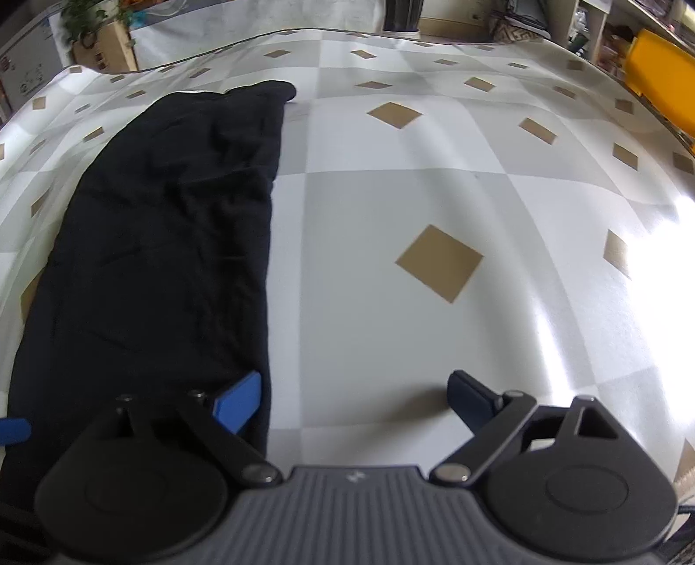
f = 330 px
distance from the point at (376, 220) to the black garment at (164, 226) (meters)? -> 0.156 m.
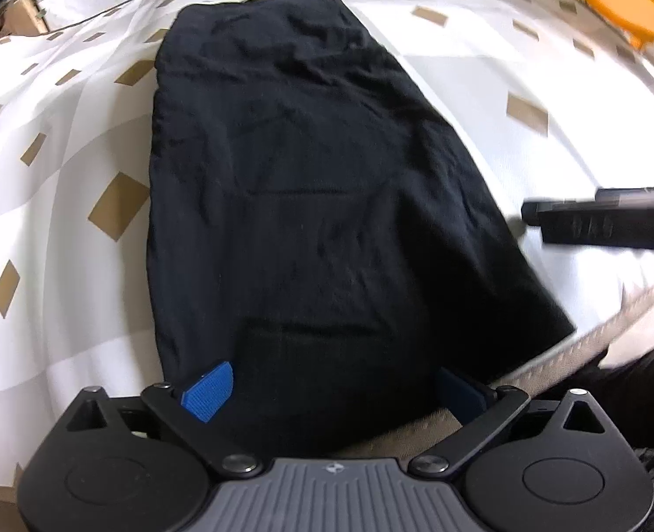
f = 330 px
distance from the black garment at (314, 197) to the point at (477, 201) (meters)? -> 0.098 m.
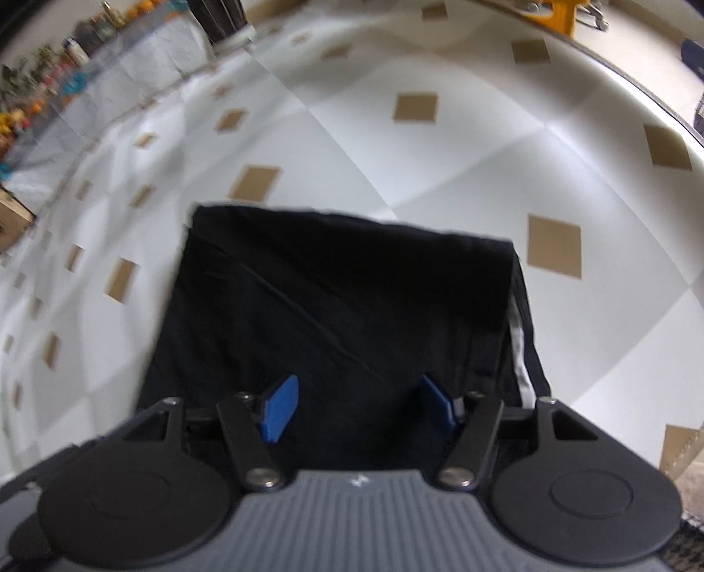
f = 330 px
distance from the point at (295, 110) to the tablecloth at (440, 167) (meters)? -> 0.192 m.
